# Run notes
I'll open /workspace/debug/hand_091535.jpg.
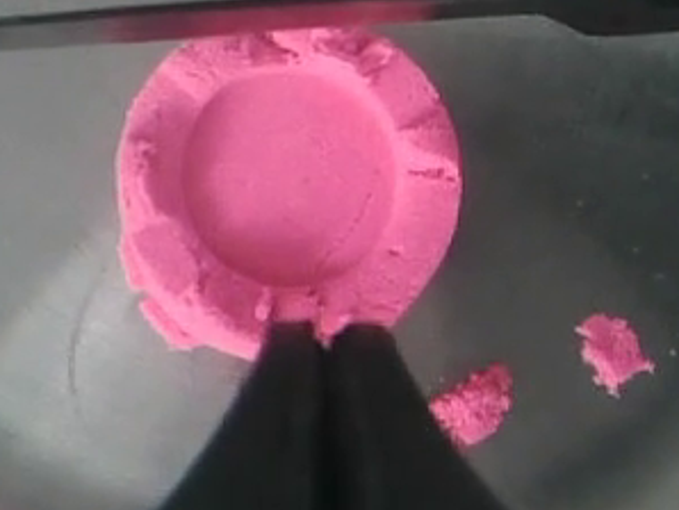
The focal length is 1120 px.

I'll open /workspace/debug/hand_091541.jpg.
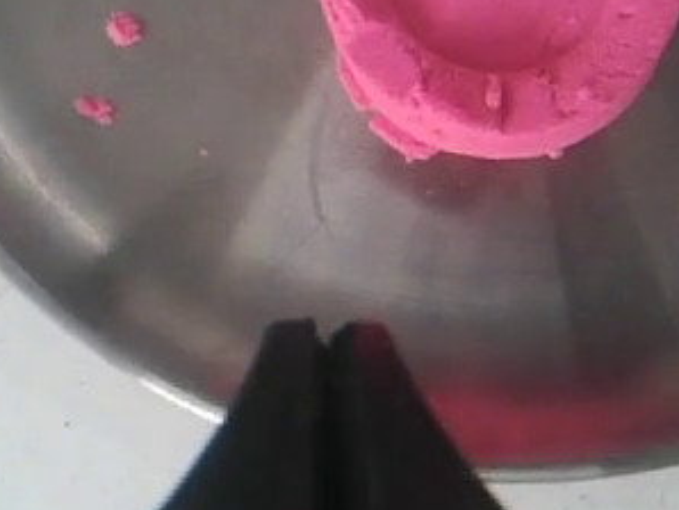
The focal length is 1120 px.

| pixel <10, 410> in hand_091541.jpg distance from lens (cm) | 22.8 |
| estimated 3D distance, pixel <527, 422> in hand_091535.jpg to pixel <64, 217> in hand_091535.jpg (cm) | 9.8 |
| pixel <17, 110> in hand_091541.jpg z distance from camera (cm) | 22.1 |
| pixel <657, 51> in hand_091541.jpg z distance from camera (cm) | 17.7 |
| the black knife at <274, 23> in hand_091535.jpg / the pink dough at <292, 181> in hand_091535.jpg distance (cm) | 2.9 |
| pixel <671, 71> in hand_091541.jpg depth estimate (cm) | 20.4 |
